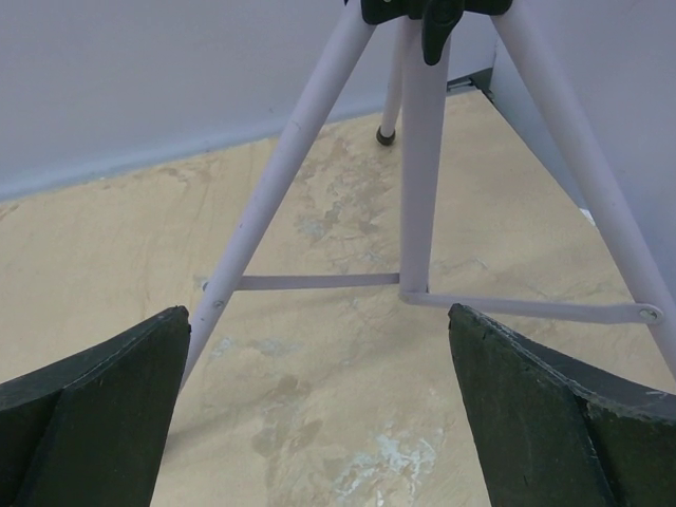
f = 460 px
The distance from the camera to point column 571, row 96 is 171 mm.
Relative to the camera, point column 165, row 382 sits at a depth of 124 mm.
The depth of the tripod located at column 412, row 157 is 228 mm.
Point column 275, row 330 sits 357 mm from the camera.
Measured in 3D, the distance from point column 571, row 96 to the tripod located at column 412, row 157 is 76 mm.
Between point column 557, row 89 and point column 383, row 361, the one that comes first in depth is point column 557, row 89.
The camera is separated from point column 386, row 316 by 357 mm.
In this image, the depth of point column 632, row 148 is roughly 377 mm.
